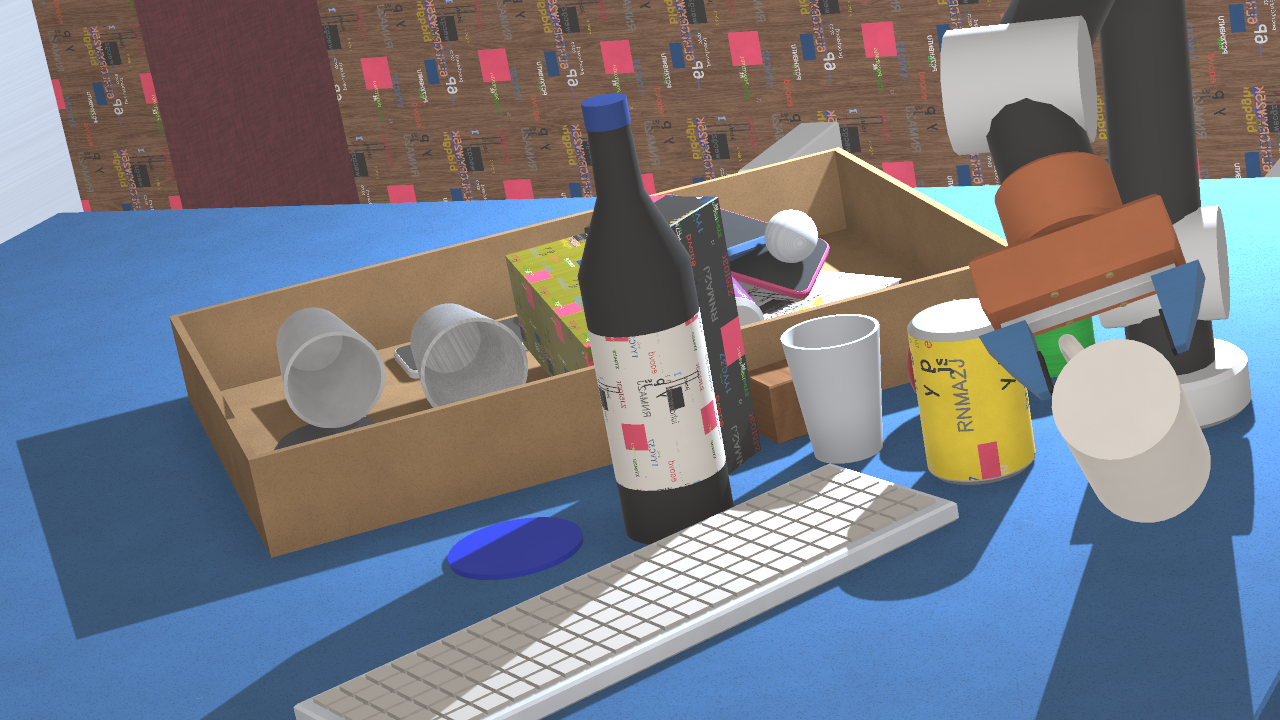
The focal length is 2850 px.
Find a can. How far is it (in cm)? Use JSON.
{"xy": [967, 398], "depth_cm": 190.2}
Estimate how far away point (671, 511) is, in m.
1.912
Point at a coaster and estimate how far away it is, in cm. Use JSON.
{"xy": [515, 548], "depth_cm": 195.1}
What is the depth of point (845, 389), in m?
1.979
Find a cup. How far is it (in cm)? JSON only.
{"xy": [465, 354], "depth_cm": 228.1}
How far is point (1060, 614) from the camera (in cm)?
171.5
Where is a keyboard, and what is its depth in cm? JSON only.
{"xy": [644, 604], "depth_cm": 179.3}
